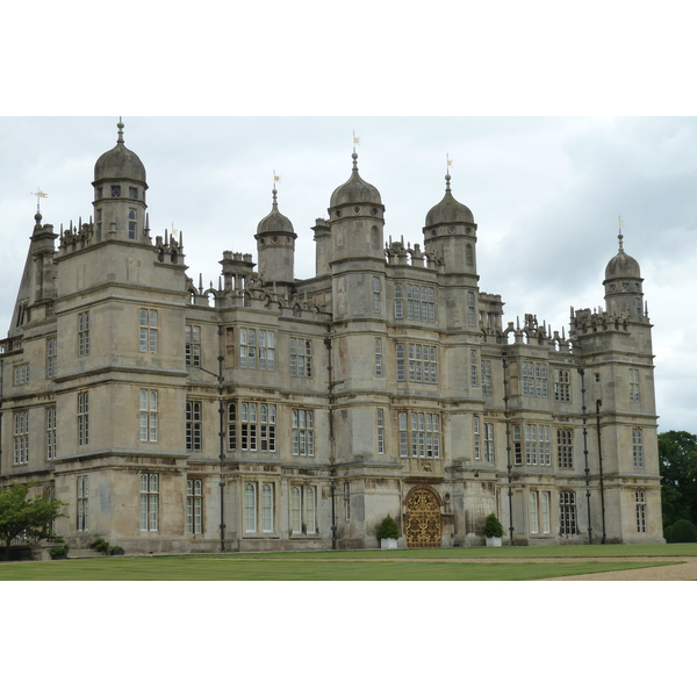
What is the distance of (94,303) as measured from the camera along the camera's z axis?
5056cm

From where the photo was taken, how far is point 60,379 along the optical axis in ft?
171

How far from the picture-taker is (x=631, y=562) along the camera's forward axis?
36031mm

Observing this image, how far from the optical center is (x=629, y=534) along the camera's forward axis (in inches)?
2790

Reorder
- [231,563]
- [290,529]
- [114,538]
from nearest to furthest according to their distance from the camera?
[231,563] < [114,538] < [290,529]

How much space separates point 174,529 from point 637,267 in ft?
121

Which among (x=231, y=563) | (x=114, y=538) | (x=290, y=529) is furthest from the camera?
(x=290, y=529)

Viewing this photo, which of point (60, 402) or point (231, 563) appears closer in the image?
point (231, 563)

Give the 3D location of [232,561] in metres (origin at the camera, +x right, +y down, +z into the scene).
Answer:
(-3.81, 7.03, 41.12)

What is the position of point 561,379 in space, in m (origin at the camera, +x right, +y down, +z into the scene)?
(12.38, 1.79, 72.38)

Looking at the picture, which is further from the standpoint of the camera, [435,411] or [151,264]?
[435,411]

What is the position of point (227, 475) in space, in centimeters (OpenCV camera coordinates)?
(-528, 553, 5422)

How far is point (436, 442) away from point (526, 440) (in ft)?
29.7

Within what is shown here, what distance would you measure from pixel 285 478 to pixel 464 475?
389 inches

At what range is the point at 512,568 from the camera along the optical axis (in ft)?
110

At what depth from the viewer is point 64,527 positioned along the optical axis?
50906mm

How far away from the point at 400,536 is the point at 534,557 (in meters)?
16.6

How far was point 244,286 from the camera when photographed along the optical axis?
58.2 m

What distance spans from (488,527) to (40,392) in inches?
894

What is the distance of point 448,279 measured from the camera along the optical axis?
207ft

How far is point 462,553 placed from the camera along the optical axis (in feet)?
154

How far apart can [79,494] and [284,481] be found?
10.1 meters

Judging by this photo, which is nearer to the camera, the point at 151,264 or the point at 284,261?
the point at 151,264
